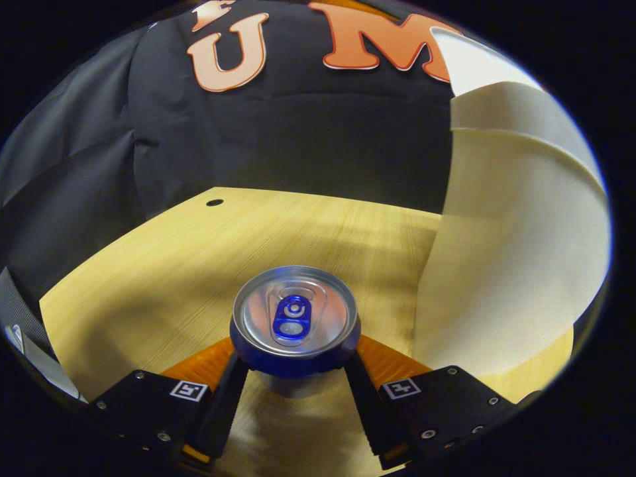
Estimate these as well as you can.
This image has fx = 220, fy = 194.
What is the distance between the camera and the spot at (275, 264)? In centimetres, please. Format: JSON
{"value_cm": 33.7}
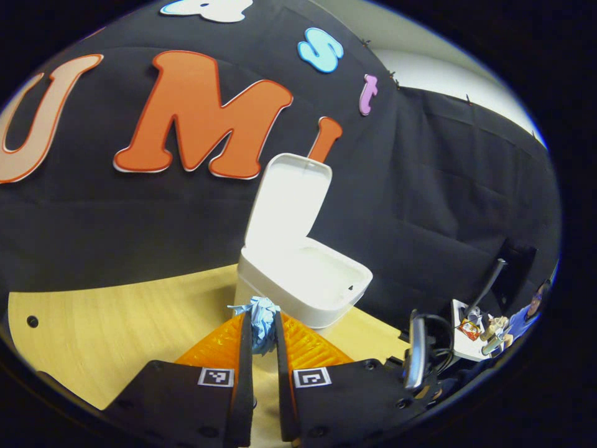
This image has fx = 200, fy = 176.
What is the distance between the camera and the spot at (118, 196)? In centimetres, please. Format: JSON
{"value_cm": 28.9}
